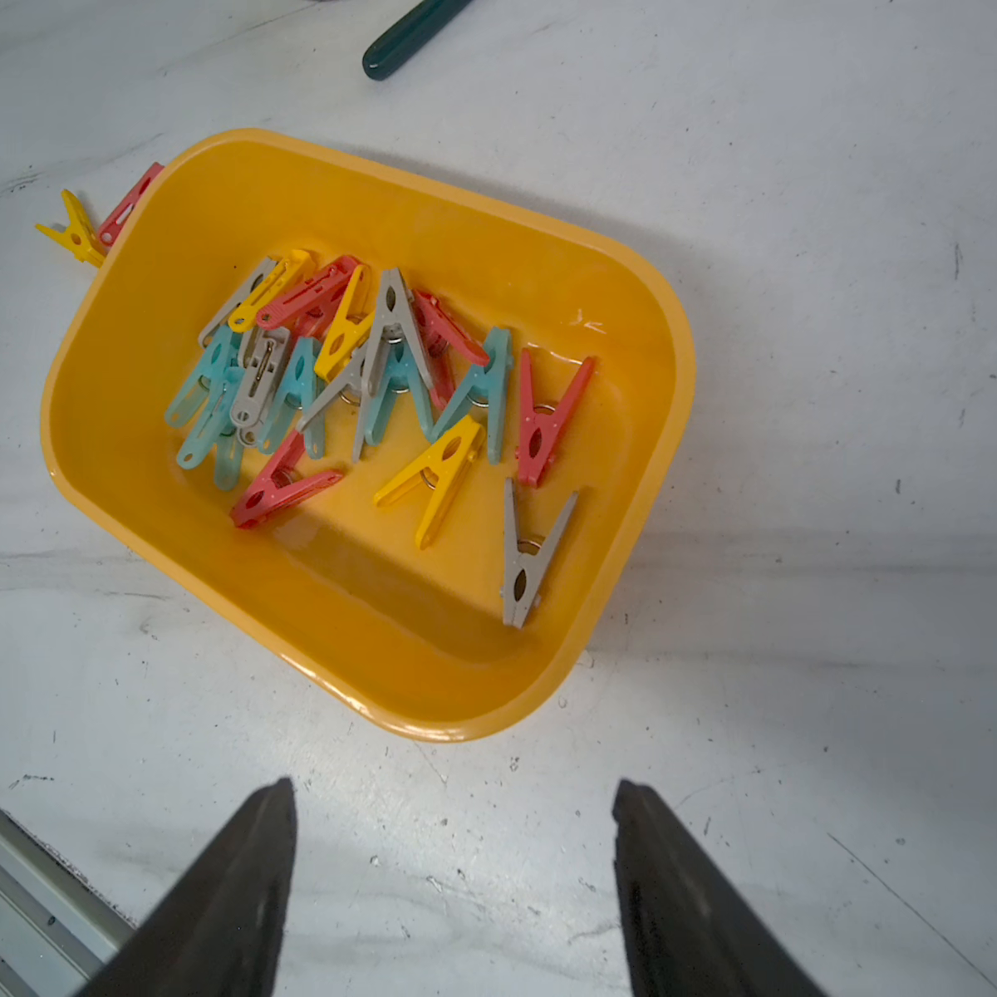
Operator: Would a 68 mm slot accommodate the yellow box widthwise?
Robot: no
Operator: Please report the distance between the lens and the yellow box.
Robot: ~246 mm
